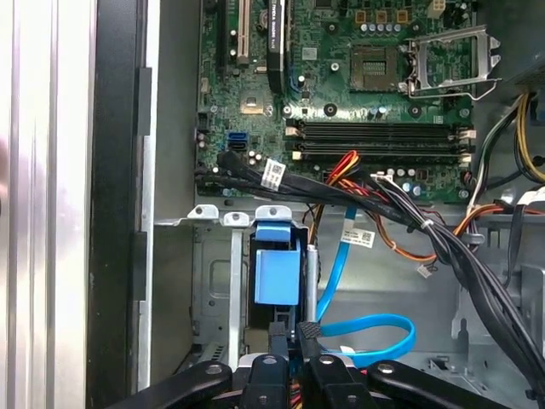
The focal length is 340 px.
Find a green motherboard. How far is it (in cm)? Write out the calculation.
Position in the image: (347, 66)
Opposite edges: (199, 91), (471, 102)
Size in pixels = √((471 − 199)² + (102 − 91)²) = 272 px
Physical size ≈ 24.3 cm
Depth = focal length × physical size / size in pixels = 340 × 24.3 / 272 = 30.4 cm
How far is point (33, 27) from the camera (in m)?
0.335
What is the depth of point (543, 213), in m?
0.209
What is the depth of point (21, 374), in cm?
33.3
